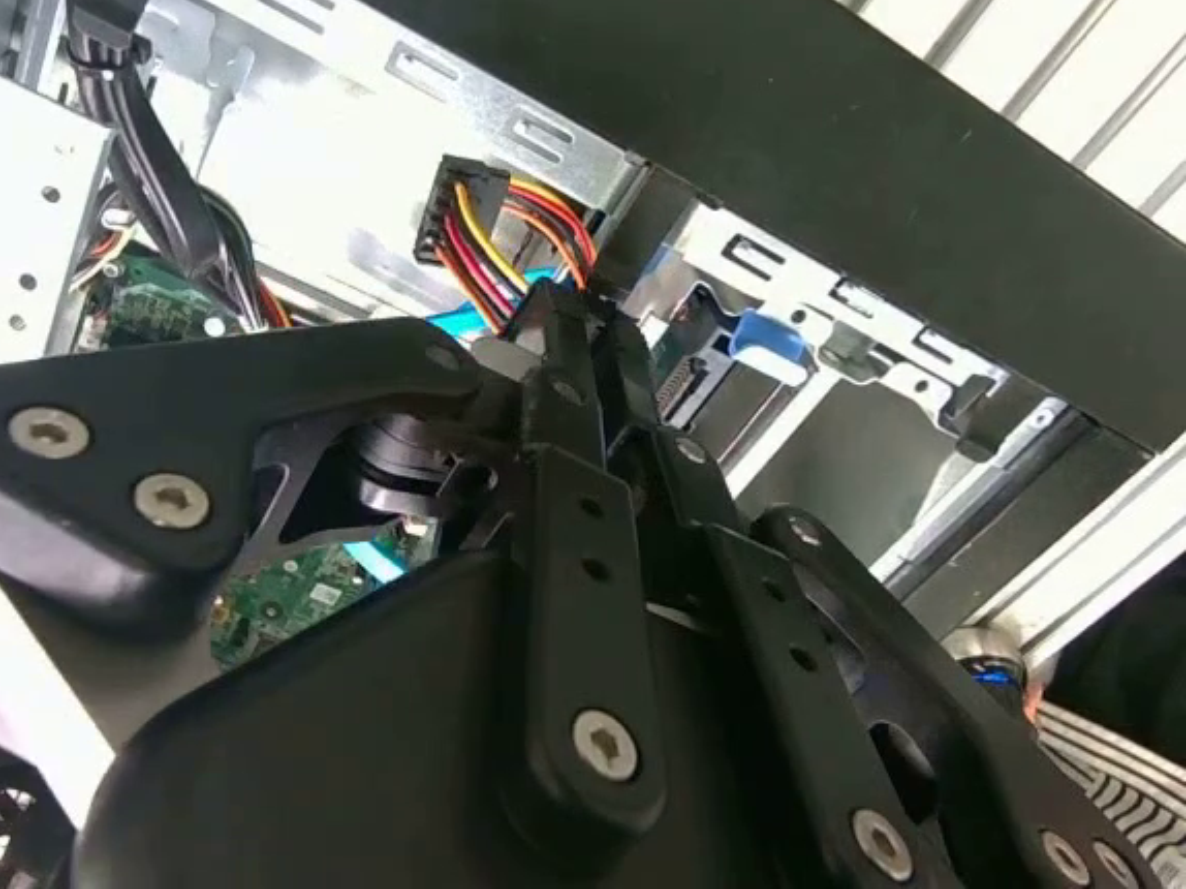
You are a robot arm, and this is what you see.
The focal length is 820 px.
From this photo, how wide is the blue plastic latch at pixel x=765, y=346? Round it.
Something like 1cm.

